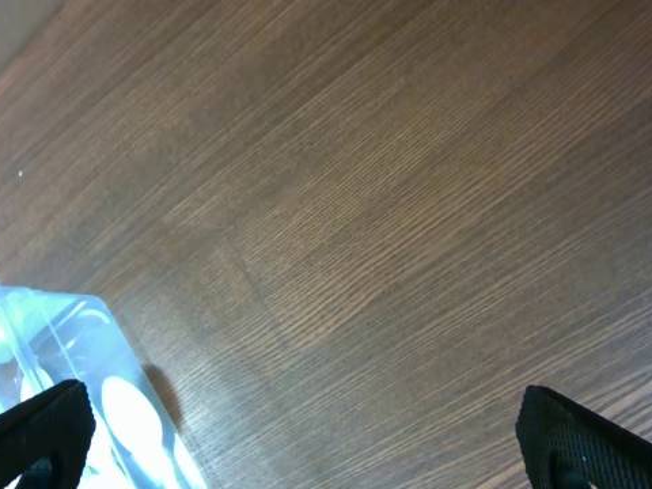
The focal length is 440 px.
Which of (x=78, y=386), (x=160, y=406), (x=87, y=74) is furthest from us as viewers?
(x=87, y=74)

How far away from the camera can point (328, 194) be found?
0.986 ft

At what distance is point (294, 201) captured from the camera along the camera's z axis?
12.08 inches

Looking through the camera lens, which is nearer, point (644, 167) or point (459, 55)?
point (644, 167)

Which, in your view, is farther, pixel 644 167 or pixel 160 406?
pixel 160 406

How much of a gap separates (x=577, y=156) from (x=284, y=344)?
0.700ft

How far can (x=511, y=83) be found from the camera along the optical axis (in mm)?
277

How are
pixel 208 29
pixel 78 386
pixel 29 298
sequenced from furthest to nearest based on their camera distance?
pixel 208 29 > pixel 29 298 > pixel 78 386

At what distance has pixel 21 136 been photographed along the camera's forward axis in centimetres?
38.9

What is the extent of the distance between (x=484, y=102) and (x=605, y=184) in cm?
8.4

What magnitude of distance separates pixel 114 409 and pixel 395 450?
0.644 feet

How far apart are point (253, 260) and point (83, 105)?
217 mm

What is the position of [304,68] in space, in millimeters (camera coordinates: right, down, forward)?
(-15, -127, 317)

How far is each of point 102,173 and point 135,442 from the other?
0.21m

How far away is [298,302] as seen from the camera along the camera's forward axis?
0.30m

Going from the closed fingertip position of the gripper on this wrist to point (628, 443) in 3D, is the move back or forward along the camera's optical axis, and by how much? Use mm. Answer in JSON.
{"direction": "back", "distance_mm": 25}

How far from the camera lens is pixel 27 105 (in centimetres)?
39.0

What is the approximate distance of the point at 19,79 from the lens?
1.305 ft

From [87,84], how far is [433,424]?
1.259 ft

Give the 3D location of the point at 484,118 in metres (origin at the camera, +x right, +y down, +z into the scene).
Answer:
(0.099, -0.078, 0.279)

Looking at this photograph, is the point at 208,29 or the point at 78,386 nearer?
the point at 78,386

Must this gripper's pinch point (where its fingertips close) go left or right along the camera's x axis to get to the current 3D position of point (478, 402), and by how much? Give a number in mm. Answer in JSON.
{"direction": "right", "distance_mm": 93}

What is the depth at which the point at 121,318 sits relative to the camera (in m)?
0.33

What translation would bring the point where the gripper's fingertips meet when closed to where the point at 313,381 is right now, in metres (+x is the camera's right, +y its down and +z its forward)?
(-0.004, 0.054, 0.193)

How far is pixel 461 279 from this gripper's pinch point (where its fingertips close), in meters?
0.20

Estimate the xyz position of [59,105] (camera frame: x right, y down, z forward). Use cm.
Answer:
(-23.9, -12.5, 38.0)

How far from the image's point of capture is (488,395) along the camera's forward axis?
0.26 meters
